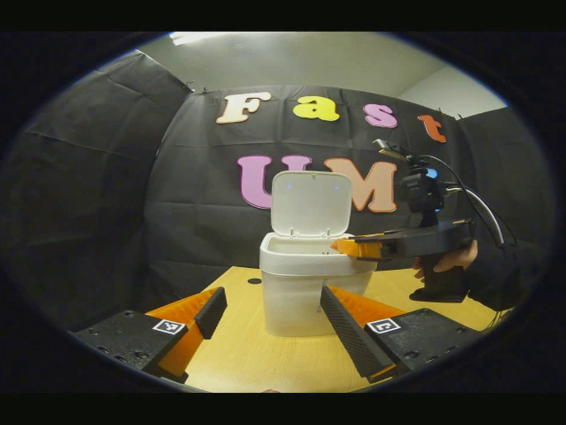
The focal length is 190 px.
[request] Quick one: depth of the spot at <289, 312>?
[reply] 30.8 centimeters
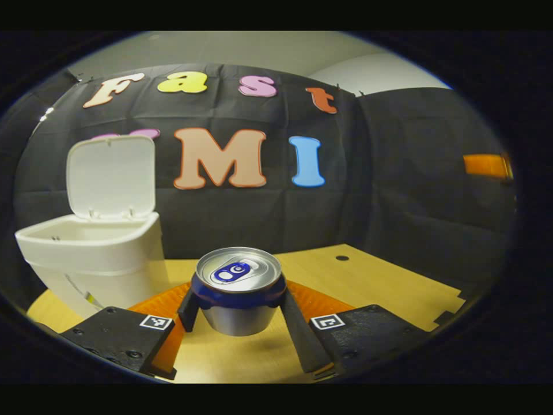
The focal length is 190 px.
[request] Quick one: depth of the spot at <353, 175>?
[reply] 81.9 centimeters
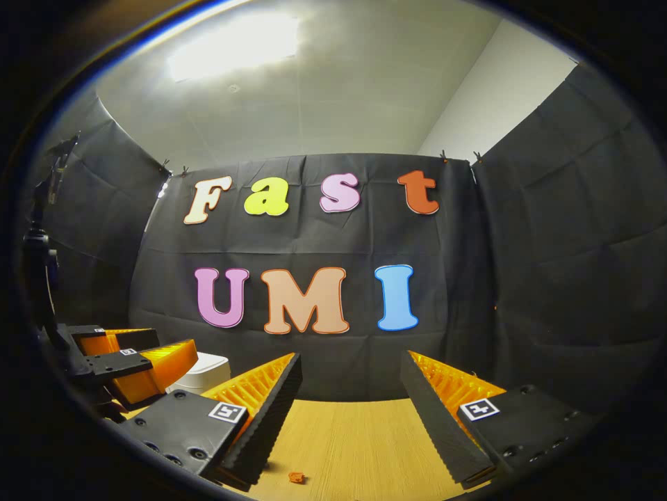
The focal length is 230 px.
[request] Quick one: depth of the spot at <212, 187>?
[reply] 121.6 centimeters
